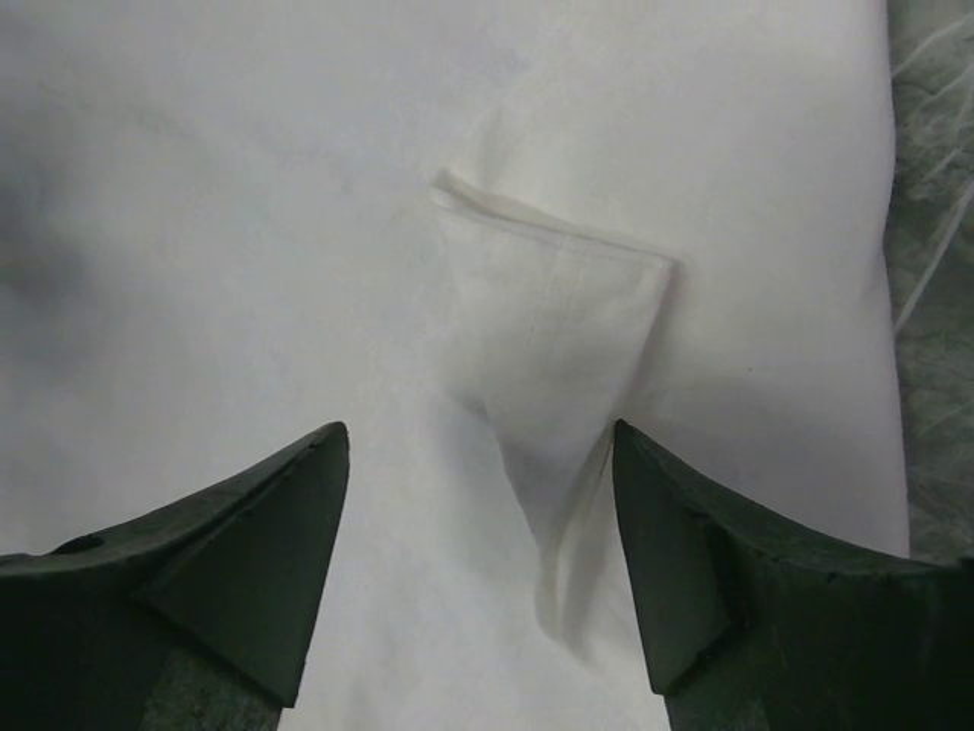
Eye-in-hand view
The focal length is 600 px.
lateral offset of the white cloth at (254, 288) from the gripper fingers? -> 0.076 metres left
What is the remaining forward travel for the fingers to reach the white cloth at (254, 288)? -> 0.063 metres
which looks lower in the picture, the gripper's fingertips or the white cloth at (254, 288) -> the gripper's fingertips
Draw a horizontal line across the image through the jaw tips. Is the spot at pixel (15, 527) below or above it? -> below
